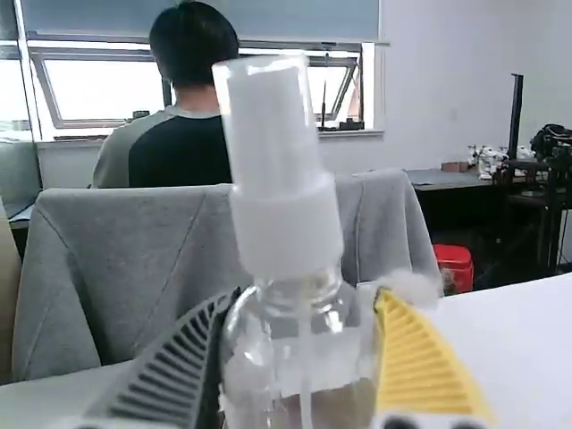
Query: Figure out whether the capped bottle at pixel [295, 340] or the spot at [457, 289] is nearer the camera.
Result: The capped bottle at pixel [295, 340].
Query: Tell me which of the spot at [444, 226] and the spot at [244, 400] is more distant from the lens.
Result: The spot at [444, 226].
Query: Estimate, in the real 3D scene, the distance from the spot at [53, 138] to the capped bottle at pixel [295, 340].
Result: 1.80 m.
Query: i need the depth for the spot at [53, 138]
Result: 1.64 m.
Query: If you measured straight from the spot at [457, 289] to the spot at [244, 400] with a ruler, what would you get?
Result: 1.24 m.
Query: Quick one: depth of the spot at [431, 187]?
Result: 1.40 m.
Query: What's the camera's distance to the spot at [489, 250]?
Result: 1.46 m.
